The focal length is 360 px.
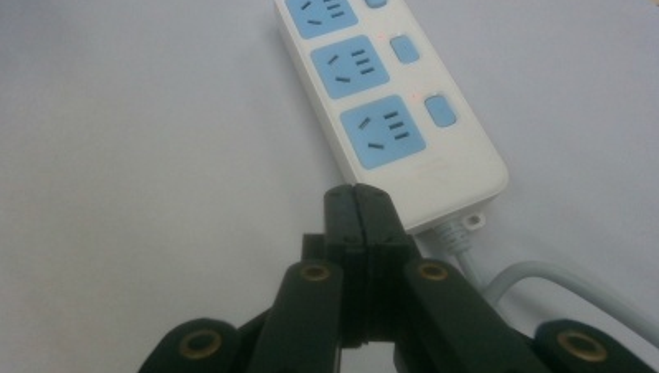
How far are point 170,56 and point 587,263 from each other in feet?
0.89

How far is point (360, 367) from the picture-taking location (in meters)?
0.17

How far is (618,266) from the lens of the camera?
0.19 m

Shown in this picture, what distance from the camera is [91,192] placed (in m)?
0.20

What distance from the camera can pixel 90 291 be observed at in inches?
7.02

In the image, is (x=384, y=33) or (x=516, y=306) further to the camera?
(x=384, y=33)

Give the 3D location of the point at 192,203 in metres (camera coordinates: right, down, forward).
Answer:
(-0.076, 0.010, 0.196)

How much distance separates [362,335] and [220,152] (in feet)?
0.51

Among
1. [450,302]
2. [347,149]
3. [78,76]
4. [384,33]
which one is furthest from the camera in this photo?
[78,76]

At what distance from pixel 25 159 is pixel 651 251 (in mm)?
350

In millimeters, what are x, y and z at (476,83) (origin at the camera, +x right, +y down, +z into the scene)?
(92, -65, 227)

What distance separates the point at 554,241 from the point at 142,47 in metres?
0.27

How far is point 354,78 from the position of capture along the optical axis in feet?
0.62

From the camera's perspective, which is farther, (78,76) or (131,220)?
(78,76)

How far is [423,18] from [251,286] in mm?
204

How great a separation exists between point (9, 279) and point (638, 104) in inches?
14.59

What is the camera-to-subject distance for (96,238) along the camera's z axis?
0.19 m

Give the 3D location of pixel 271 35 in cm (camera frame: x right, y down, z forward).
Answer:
(-3.8, -10.0, 23.7)

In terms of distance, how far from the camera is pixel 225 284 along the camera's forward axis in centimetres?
18.2

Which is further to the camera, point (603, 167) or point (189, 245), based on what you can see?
point (603, 167)

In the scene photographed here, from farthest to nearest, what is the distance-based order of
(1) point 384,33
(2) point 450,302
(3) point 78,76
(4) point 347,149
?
(3) point 78,76 → (1) point 384,33 → (4) point 347,149 → (2) point 450,302

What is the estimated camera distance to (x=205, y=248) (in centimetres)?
18.7

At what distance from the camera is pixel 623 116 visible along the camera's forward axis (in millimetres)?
221
